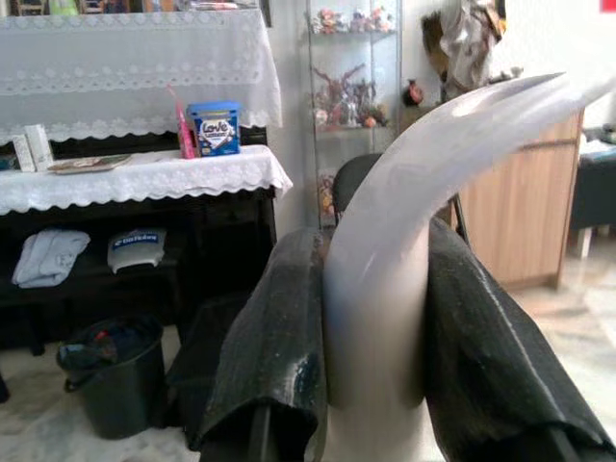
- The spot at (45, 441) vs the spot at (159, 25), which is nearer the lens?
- The spot at (45, 441).
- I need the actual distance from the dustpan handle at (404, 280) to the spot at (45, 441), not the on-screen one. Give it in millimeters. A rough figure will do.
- 1375 mm.
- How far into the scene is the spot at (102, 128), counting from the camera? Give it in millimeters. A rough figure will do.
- 1307 mm.
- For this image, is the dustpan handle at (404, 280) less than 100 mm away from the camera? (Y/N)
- Y.
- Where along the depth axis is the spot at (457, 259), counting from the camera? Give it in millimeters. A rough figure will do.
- 67 mm.
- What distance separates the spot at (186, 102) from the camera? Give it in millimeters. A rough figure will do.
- 1332 mm.
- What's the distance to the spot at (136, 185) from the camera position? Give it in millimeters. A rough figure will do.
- 1128 mm.
